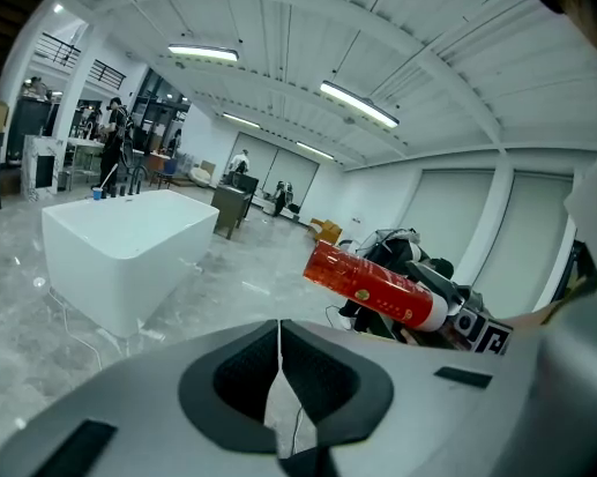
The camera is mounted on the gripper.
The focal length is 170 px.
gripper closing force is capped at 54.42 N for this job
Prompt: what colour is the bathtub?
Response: white

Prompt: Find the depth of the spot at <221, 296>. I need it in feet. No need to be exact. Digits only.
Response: 5

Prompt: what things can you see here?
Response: there's a bathtub, a bottle held by another gripper, some people, cardboard boxes, ceiling lights and window blinds.

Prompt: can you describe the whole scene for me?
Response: it's a big bright indoor space with a shiny marble-look floor, a freestanding tub on the left and a few people in the background. on the right a robot gripper is holding a bottle, and the jaws of the camera's own gripper are at the bottom. long lights hang from the ceiling and the tall windows have blinds pulled down.

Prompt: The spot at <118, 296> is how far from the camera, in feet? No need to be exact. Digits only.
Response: 2

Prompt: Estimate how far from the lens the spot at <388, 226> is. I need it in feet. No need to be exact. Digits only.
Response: 11

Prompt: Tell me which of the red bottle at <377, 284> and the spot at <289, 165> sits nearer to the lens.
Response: red bottle at <377, 284>

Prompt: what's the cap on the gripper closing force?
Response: 54.42 N

